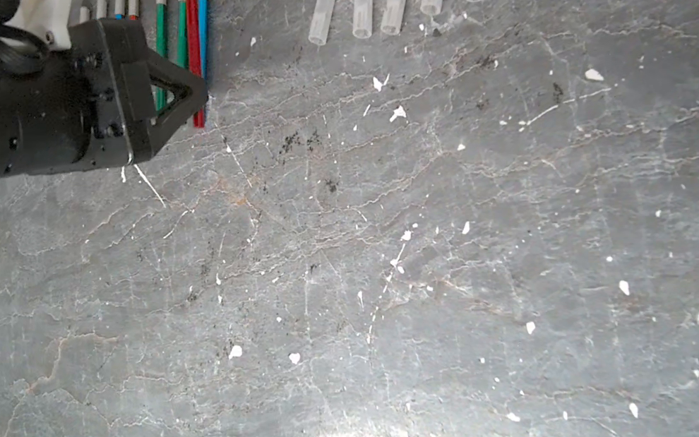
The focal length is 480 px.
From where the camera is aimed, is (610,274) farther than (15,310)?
No

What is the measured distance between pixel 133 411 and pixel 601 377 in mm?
351

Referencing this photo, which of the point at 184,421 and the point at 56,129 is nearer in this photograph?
the point at 56,129

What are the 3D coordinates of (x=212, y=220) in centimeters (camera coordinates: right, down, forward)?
(-10.4, 0.1, 36.6)

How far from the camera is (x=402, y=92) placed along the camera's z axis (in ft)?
0.98

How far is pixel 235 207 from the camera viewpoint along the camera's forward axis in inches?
14.04

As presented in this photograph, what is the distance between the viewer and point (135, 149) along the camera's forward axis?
0.24m

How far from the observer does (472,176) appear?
0.909 ft

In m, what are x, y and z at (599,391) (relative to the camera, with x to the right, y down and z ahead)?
(0.129, 0.083, 0.243)

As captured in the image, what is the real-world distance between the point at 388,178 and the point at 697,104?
166 millimetres

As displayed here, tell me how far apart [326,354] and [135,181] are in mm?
221

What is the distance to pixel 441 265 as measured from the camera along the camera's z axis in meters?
0.28

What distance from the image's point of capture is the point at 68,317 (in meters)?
0.44

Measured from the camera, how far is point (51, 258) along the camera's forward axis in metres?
0.45

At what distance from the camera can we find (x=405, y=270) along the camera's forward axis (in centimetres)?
29.4

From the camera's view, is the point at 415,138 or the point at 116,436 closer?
the point at 415,138

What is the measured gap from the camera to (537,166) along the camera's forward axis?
0.856ft

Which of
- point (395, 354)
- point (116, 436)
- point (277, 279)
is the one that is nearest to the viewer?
point (395, 354)

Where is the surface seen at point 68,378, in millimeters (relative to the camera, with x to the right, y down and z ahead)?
(-253, 134, 435)

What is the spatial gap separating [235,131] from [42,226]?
243 millimetres

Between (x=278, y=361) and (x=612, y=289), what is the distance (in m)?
0.21

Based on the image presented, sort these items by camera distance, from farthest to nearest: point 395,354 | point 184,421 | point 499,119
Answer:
point 184,421, point 395,354, point 499,119

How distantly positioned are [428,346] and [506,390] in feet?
0.16
